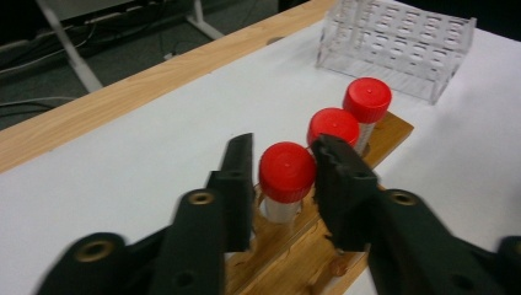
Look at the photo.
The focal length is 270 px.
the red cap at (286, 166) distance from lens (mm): 84
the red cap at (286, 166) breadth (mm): 17
